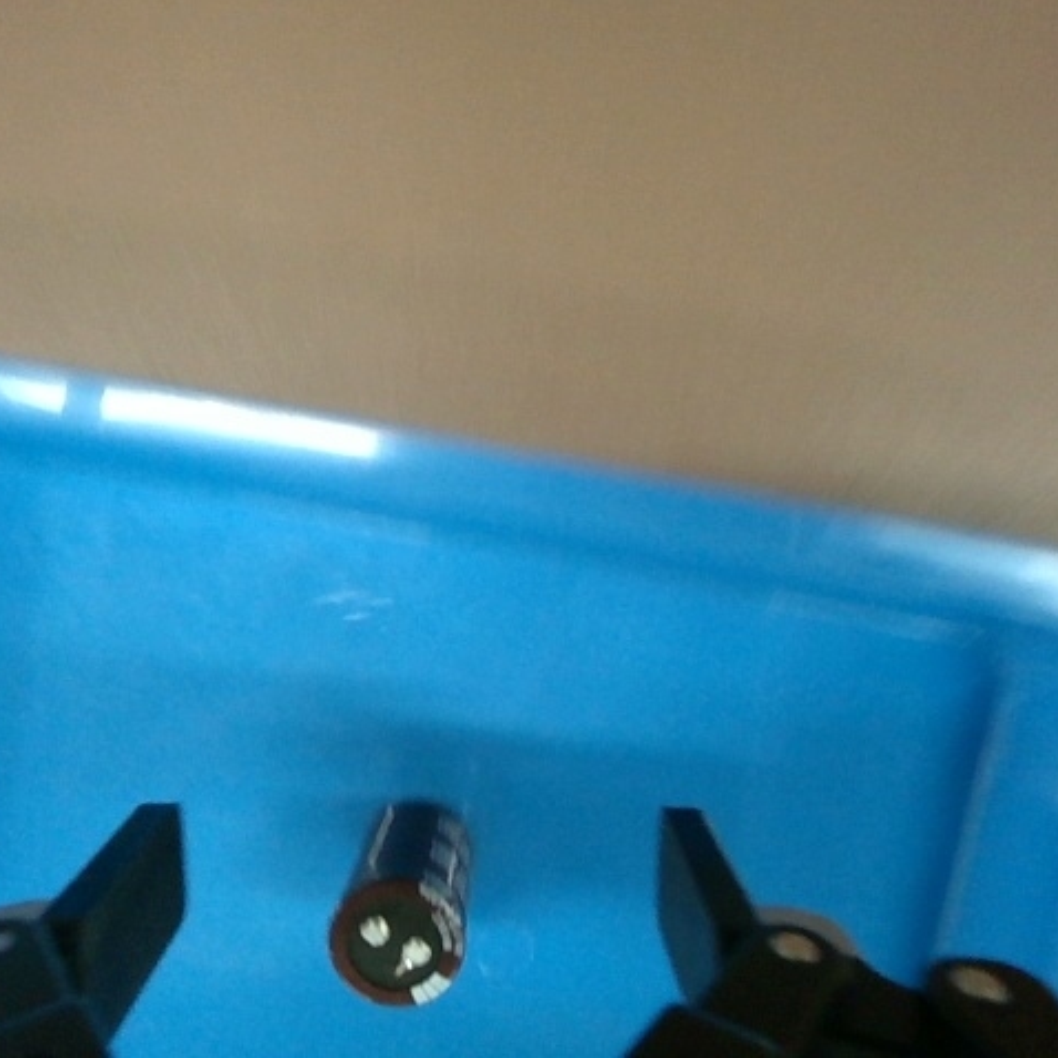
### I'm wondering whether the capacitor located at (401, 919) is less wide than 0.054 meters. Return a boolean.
true

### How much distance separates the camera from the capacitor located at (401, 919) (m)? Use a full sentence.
Along the camera's viewing axis, the capacitor located at (401, 919) is 0.182 meters out.

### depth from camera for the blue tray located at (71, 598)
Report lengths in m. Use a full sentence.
Along the camera's viewing axis, the blue tray located at (71, 598) is 0.228 meters out.

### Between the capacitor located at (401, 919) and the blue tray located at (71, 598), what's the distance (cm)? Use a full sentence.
The vector from the capacitor located at (401, 919) to the blue tray located at (71, 598) has a length of 12.2 centimeters.

